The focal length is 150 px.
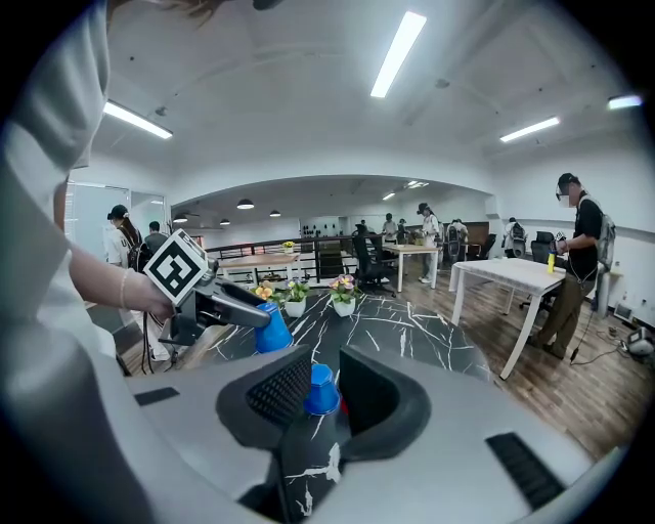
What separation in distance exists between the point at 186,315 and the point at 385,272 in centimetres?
236.9

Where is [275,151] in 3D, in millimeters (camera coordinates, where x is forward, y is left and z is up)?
(2209, 855, 1999)

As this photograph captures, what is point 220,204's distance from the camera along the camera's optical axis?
369.0 centimetres

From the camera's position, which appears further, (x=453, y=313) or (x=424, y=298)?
(x=424, y=298)

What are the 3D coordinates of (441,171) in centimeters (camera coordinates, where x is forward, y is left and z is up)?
(257.4, -250.6, 212.0)

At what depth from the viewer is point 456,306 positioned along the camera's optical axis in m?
1.241

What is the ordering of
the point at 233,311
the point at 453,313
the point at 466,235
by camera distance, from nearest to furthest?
the point at 233,311 → the point at 453,313 → the point at 466,235

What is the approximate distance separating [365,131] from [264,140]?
179.2cm

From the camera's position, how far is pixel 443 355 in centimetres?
31.1

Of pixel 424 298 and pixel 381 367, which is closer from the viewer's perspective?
pixel 381 367

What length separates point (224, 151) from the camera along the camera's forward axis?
6.873 ft

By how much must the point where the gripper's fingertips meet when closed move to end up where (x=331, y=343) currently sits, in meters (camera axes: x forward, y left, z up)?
(0.315, -0.022, -0.161)

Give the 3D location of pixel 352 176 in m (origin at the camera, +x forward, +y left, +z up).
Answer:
(2.559, -0.484, 1.688)

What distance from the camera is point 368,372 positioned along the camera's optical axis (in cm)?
7.7

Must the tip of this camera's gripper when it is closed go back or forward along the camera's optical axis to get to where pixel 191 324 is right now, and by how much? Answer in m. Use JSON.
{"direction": "forward", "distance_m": 0.057}

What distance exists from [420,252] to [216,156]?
399.6 cm

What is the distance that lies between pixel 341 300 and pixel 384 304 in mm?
226

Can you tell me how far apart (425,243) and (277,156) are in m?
3.128

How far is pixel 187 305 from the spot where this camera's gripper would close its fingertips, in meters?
0.176

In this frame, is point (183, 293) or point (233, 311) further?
point (233, 311)

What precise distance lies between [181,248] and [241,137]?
322.7 centimetres

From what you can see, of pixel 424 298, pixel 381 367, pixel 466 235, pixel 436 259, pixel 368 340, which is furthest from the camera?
pixel 466 235

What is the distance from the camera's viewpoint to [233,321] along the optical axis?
0.203m

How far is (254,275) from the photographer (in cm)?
278.5

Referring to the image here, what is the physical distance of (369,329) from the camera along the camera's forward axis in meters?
0.474

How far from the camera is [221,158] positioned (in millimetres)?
2133

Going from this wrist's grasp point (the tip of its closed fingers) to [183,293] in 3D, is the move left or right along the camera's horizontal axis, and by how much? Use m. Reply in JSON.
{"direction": "left", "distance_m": 0.168}
